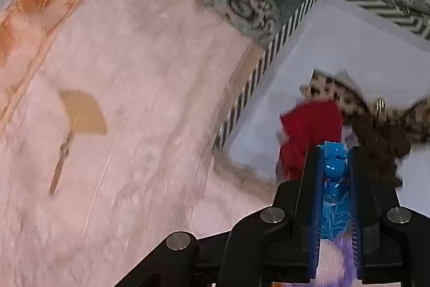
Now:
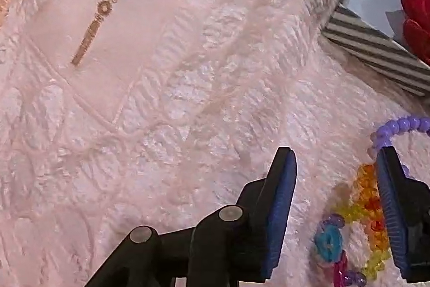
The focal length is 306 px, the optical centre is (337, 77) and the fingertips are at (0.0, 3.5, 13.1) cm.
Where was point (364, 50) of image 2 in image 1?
[247, 177]
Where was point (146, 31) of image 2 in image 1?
[94, 167]
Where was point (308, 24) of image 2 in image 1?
[203, 158]
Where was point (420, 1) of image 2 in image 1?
[297, 124]
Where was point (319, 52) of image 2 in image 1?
[216, 179]
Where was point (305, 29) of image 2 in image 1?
[201, 163]
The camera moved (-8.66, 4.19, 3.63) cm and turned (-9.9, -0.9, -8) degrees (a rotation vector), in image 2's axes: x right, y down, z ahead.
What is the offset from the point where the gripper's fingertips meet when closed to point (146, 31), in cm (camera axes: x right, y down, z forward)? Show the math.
Match in image 1: (94, 167)
Lens distortion: too large to triangulate
Depth by eye ~ 15.8 cm
Right of the camera ~ -11.6 cm
Down from the camera ~ -2.8 cm
From the fingertips = (right, down, depth) - fingertips = (-11.6, -2.8, 15.8) - (0.0, 3.5, 13.1) = (-11.6, -6.3, 2.7) cm
Between the fingers? no
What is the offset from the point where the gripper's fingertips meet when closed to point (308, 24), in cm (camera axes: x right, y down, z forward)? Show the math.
Match in image 1: (203, 158)
Lens distortion: too large to triangulate
Depth by eye ~ 18.3 cm
Right of the camera = (x - centre x) * depth / focal length = (308 - 337) * 18.3 / 306 = -1.7 cm
Down from the camera = (y - centre y) * depth / focal length = (24 - 77) * 18.3 / 306 = -3.2 cm
From the fingertips = (right, down, depth) - fingertips = (-1.7, -3.2, 18.3) - (0.0, 3.5, 13.1) = (-1.7, -6.7, 5.2) cm
Between the fingers? no
